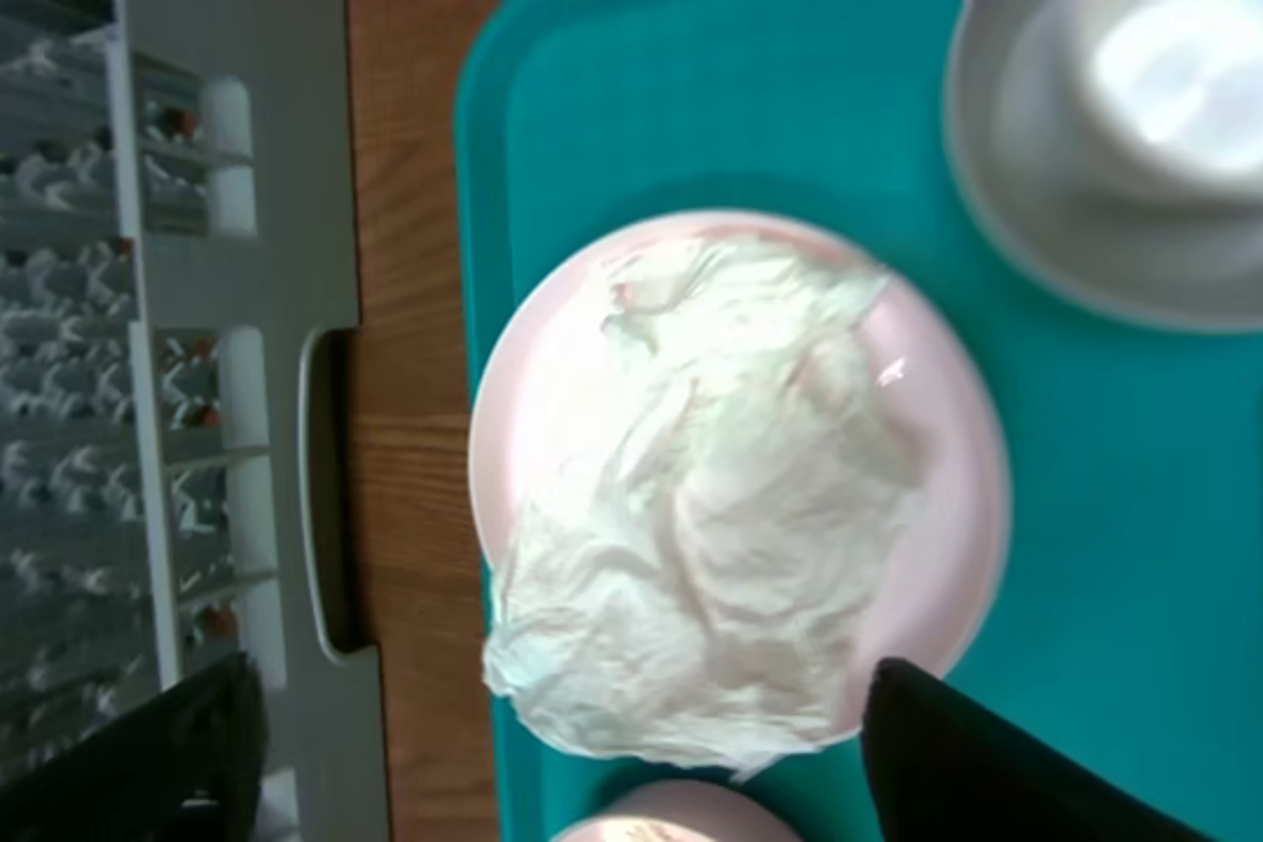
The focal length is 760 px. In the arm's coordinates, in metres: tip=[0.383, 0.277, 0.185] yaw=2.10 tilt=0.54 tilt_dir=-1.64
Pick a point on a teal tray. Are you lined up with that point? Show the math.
Teal tray: at (653, 106)
Spot straight below the gripper: (806, 455)
Gap right in the picture ≈ -0.058 m
Gap up in the picture ≈ 0.122 m
Picture right, in the arm's axes = (cos(yaw), sin(yaw)) = (cos(2.10), sin(2.10)) = (-0.505, 0.863)
Picture up, in the arm's axes = (-sin(yaw), cos(yaw)) = (-0.863, -0.505)
Move = gap right × picture right + gap up × picture up = -0.058 × (-0.505, 0.863) + 0.122 × (-0.863, -0.505) = (-0.076, -0.112) m
New position = tip + move = (0.383, 0.277) + (-0.076, -0.112) = (0.307, 0.165) m
Length of the move = √((-0.076)² + (-0.112)²) = 0.135 m
Lined up (within 0.02 m)? 0.135 ≥ 0.02, so no
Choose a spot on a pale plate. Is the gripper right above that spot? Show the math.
Pale plate: at (929, 609)
Spot straight below the gripper: (806, 455)
Gap right in the picture ≈ 0.041 m
Gap up in the picture ≈ -0.045 m
Picture right, in the arm's axes = (cos(yaw), sin(yaw)) = (cos(2.10), sin(2.10)) = (-0.505, 0.863)
Picture up, in the arm's axes = (-sin(yaw), cos(yaw)) = (-0.863, -0.505)
Move = gap right × picture right + gap up × picture up = 0.041 × (-0.505, 0.863) + (-0.045) × (-0.863, -0.505) = (0.018, 0.058) m
New position = tip + move = (0.383, 0.277) + (0.018, 0.058) = (0.401, 0.335) m
Length of the move = √(0.018² + 0.058²) = 0.061 m
Lined up (within 0.02 m)? 0.061 ≥ 0.02, so no
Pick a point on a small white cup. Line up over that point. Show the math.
Small white cup: at (1189, 68)
Spot straight below the gripper: (806, 455)
Gap right in the picture ≈ 0.095 m
Gap up in the picture ≈ 0.113 m
Picture right, in the arm's axes = (cos(yaw), sin(yaw)) = (cos(2.10), sin(2.10)) = (-0.505, 0.863)
Picture up, in the arm's axes = (-sin(yaw), cos(yaw)) = (-0.863, -0.505)
Move = gap right × picture right + gap up × picture up = 0.095 × (-0.505, 0.863) + 0.113 × (-0.863, -0.505) = (-0.145, 0.025) m
New position = tip + move = (0.383, 0.277) + (-0.145, 0.025) = (0.238, 0.302) m
Length of the move = √((-0.145)² + 0.025²) = 0.147 m
Lined up before moving (within 0.02 m)? 0.147 ≥ 0.02, so no
